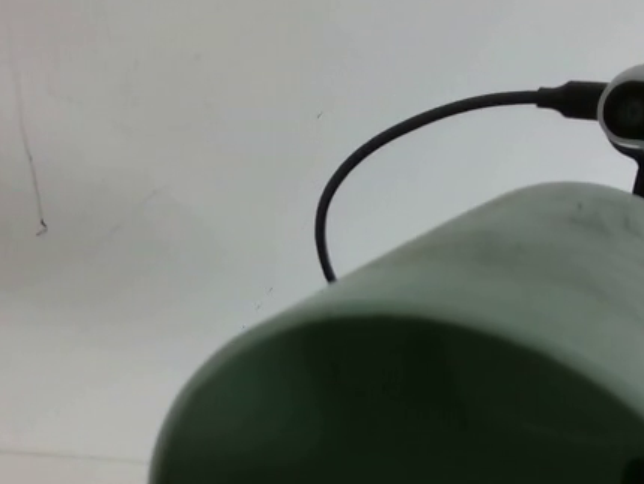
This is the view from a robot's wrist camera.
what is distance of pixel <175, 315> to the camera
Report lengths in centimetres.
60.3 centimetres.
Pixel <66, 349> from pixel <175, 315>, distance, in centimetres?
7.3 centimetres.
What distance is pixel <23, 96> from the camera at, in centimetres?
43.6 centimetres.
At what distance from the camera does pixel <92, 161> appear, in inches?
18.9 inches.
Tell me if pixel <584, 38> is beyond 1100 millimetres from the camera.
No.
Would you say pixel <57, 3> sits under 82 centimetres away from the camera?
Yes.
